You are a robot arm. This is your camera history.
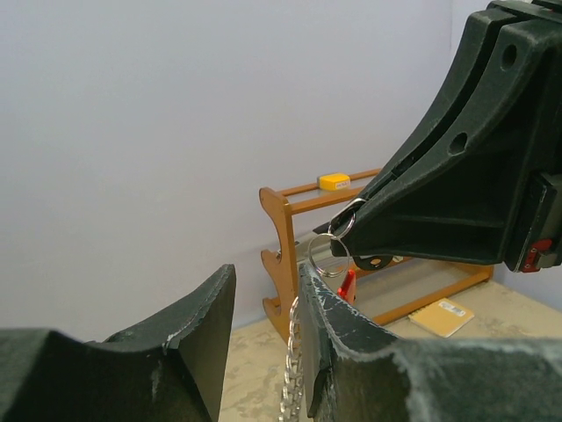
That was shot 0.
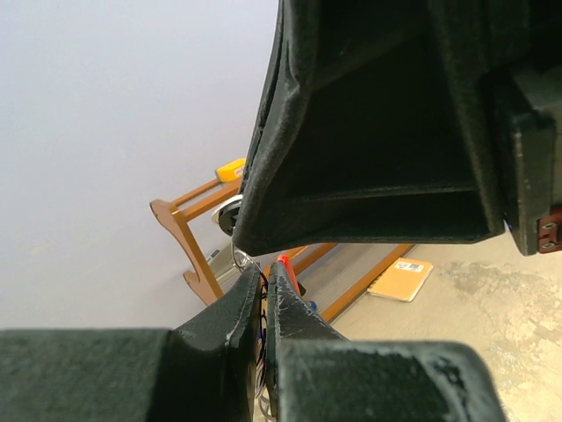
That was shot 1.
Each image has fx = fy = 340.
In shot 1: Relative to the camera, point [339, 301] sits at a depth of 601 mm.
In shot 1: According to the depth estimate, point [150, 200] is 588 mm from the camera.
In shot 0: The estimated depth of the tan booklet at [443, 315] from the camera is 679 mm.
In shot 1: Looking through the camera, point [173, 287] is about 623 mm away.
